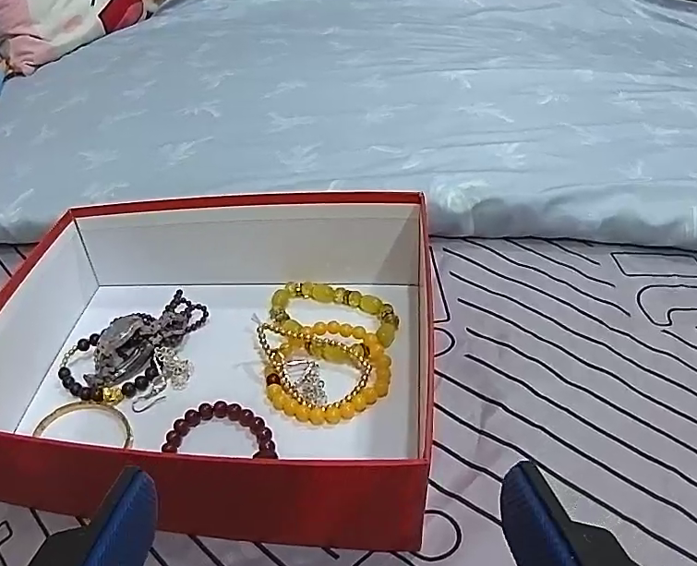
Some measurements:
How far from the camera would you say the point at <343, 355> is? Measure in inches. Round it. Roughly 12 inches.
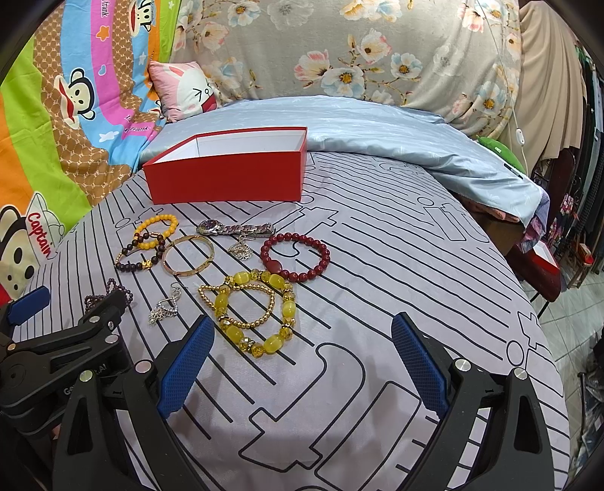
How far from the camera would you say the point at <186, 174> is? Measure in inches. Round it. Roughly 10 inches.
